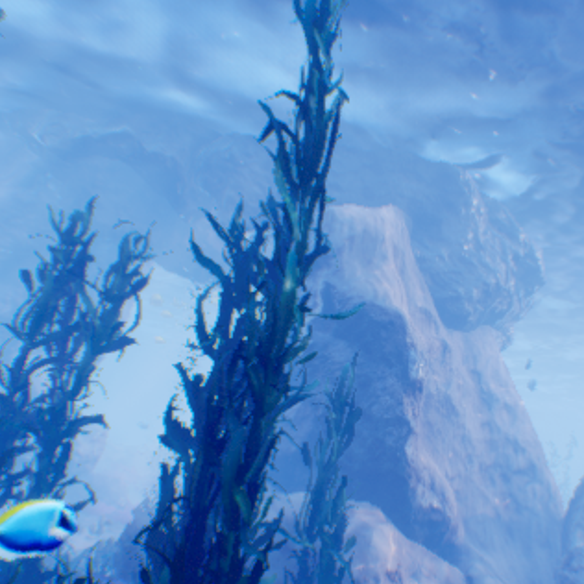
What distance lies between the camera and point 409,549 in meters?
10.9

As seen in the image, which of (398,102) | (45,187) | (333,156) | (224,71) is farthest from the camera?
(45,187)

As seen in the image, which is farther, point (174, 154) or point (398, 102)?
point (174, 154)

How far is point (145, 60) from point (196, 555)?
46.5ft

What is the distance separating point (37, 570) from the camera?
7.68m

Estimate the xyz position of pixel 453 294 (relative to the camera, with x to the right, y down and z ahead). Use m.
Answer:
(4.45, 0.08, 15.67)

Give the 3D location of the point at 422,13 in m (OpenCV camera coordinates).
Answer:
(2.61, -5.29, 11.79)

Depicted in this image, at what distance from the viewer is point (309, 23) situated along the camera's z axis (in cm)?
550

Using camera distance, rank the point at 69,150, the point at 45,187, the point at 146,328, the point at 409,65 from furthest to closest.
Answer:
the point at 146,328, the point at 45,187, the point at 69,150, the point at 409,65

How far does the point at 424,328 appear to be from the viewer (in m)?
14.5

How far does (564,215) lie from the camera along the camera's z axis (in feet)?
58.9

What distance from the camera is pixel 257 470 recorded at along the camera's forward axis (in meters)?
4.84

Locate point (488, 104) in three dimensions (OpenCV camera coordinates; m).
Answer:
(4.67, -4.36, 13.79)

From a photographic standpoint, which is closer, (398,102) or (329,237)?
(329,237)

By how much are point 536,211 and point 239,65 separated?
977cm

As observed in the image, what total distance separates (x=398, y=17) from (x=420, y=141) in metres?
4.57

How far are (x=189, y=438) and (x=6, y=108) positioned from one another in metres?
18.4

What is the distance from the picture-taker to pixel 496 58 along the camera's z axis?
1226cm

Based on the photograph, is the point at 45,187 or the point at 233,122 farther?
the point at 45,187

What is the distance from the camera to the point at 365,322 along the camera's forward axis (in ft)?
39.3

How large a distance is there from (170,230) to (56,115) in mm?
4757

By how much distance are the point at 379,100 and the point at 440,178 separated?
10.4ft

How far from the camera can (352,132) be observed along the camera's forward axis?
16.9 m
